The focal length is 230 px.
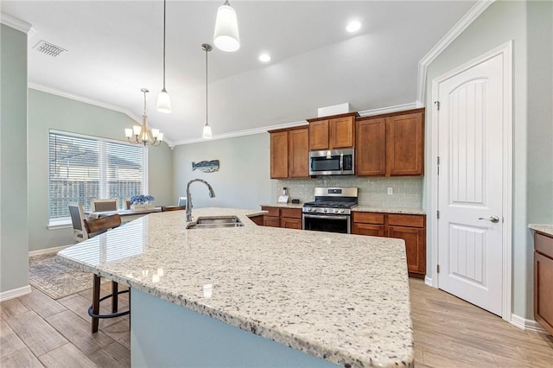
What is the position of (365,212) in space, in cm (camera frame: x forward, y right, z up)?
(340, 130, -41)

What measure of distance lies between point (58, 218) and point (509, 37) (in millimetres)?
6990

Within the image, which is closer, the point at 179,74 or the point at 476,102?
the point at 476,102

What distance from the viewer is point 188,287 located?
0.73 m

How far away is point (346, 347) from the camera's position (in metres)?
0.44

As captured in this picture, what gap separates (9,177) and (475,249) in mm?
5045

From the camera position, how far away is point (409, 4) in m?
2.35

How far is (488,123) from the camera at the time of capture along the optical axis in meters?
2.24

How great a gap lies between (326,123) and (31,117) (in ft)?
16.9

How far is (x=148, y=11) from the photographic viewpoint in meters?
2.57

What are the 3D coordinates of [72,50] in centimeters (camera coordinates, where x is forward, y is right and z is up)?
(329, -287, 187)

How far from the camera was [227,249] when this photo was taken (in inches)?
46.3

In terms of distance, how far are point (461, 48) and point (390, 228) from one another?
2.21 metres

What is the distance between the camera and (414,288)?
9.30 feet

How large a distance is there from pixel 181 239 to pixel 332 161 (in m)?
2.94

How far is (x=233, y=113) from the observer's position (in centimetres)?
483

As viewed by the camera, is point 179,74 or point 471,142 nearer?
point 471,142

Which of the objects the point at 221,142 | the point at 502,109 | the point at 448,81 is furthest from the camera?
the point at 221,142

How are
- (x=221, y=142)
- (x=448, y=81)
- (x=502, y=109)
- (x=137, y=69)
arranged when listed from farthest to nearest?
(x=221, y=142)
(x=137, y=69)
(x=448, y=81)
(x=502, y=109)

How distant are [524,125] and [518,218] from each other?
2.57 feet

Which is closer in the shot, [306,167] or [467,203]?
[467,203]

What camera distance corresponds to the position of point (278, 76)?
372 cm

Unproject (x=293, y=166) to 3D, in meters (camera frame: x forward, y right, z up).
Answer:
(4.34, 0.31, 0.33)
